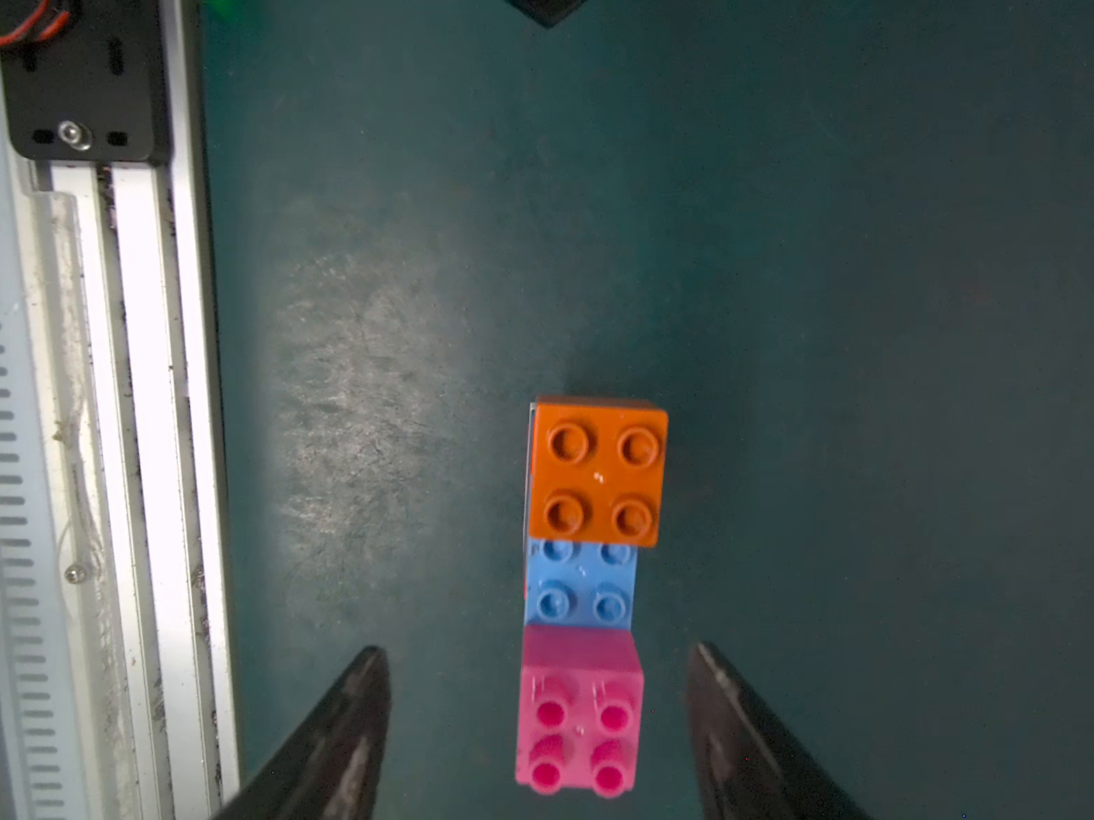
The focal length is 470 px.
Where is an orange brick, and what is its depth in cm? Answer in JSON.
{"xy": [599, 470], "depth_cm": 11.3}
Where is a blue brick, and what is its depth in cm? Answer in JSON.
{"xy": [581, 586], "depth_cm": 13.5}
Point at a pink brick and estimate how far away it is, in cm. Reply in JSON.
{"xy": [576, 718], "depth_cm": 12.2}
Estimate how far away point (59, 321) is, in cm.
25.6
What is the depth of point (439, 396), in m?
0.27
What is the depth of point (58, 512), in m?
0.27
